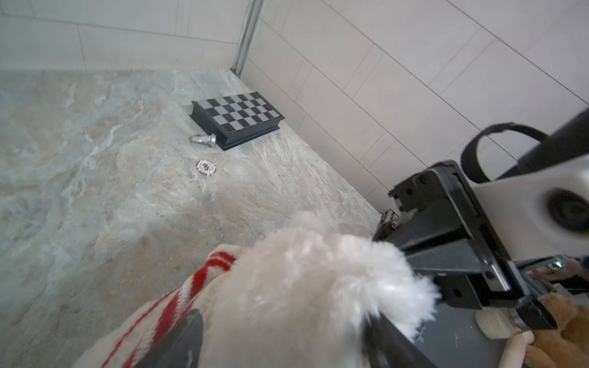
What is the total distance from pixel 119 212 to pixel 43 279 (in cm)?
10.7

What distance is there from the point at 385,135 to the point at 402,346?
66.9cm

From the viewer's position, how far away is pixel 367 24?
59.7cm

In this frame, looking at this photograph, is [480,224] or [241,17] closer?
[480,224]

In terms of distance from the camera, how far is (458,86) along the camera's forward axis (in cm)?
55.3

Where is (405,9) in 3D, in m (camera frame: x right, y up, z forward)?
(0.264, 0.388, 0.552)

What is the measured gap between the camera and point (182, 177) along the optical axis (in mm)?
403

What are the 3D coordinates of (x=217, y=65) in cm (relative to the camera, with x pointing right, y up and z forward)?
(-26.9, 37.9, 74.5)

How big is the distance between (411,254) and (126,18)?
2.229 feet

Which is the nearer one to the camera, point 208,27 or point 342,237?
point 342,237

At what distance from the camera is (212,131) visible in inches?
19.75

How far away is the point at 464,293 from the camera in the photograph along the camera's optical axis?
0.167m

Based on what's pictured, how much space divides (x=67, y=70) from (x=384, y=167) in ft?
2.709

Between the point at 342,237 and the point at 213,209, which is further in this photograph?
the point at 213,209

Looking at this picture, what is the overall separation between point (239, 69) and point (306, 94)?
11.11 inches

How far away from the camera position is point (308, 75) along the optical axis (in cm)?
71.8

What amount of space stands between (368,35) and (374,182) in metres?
0.395

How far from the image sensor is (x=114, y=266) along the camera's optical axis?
265 millimetres

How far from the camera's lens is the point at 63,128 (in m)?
0.345

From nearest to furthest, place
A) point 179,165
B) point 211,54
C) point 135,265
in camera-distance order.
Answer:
1. point 135,265
2. point 179,165
3. point 211,54

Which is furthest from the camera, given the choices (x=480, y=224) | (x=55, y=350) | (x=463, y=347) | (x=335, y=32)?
(x=335, y=32)

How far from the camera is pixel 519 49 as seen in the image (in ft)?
1.596

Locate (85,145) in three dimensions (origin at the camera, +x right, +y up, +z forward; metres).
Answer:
(-0.355, 0.062, 0.346)
